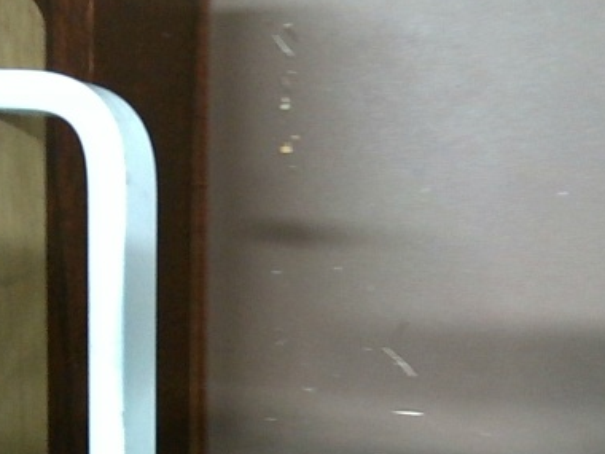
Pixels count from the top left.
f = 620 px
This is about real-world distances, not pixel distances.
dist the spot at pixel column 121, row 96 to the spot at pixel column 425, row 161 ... 4.6 in
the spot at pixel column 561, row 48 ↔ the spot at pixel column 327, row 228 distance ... 4.7 in
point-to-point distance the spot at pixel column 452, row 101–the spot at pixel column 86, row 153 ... 6.5 in
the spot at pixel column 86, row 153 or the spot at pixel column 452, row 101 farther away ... The spot at pixel column 452, row 101
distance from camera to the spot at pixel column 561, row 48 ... 9.2 in
